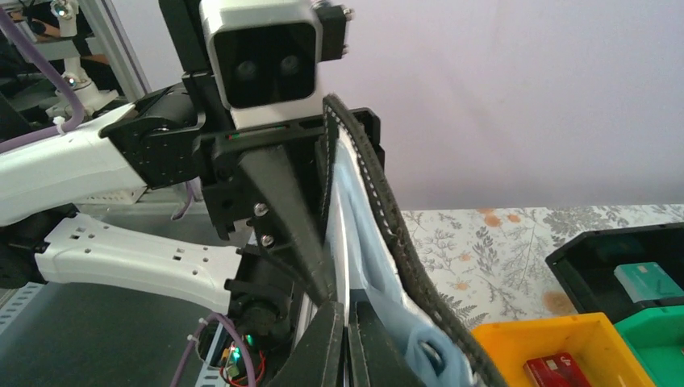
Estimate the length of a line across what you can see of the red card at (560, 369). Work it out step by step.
True span ≈ 6.0 cm
Edges: (527, 369), (581, 369)
Apparent span = 581 − 527 = 54 px
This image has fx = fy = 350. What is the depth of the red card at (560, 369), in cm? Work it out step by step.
Distance = focal length × true span ÷ apparent span = 350 × 6.0 ÷ 54 = 38.9 cm
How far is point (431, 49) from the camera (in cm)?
51.6
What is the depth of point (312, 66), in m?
0.154
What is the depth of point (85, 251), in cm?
35.5
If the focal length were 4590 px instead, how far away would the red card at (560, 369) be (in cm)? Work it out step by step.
Distance = focal length × true span ÷ apparent span = 4590 × 6.0 ÷ 54 = 510.0 cm
